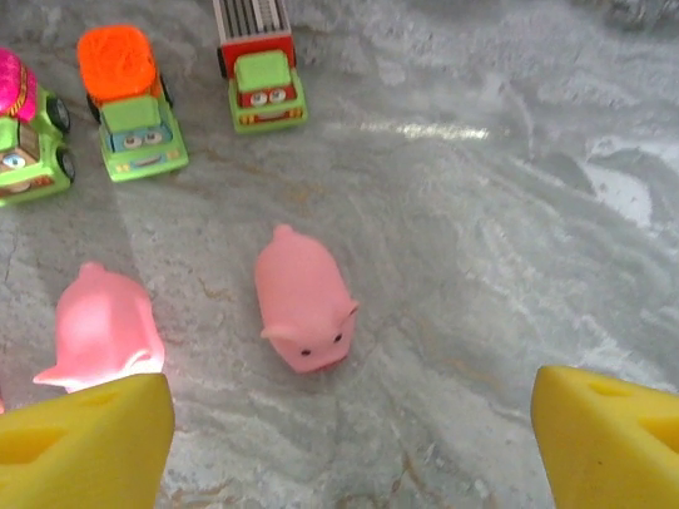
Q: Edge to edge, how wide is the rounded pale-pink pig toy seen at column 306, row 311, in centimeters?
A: Approximately 3.0 centimeters.
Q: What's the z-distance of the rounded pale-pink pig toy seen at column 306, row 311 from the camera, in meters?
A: Estimated at 0.157 meters.
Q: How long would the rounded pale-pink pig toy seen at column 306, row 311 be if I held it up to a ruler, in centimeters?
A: About 4.5 centimeters.
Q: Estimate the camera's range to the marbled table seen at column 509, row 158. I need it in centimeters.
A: It's about 20.7 centimeters away.
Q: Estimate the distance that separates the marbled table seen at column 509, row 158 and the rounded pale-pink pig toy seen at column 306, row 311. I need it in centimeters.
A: approx 11.0 centimeters
